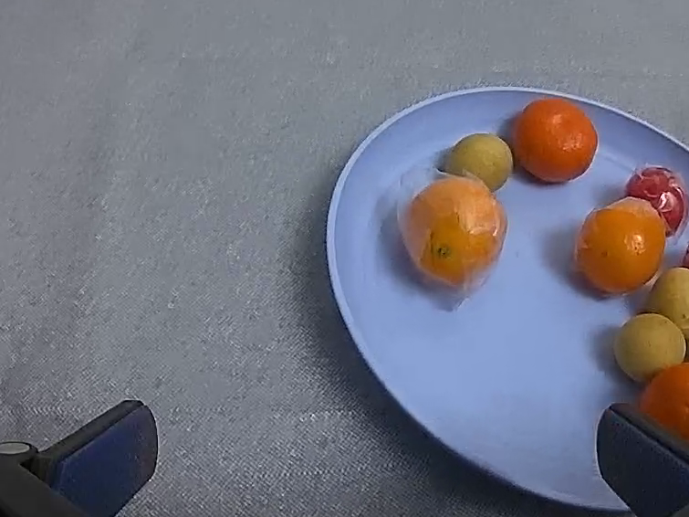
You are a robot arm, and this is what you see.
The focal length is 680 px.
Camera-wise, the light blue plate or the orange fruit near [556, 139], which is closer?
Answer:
The light blue plate.
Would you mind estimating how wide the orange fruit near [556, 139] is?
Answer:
3.9 cm.
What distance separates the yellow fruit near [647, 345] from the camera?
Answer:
23.4 cm.
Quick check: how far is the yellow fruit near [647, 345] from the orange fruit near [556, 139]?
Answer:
10.4 cm.
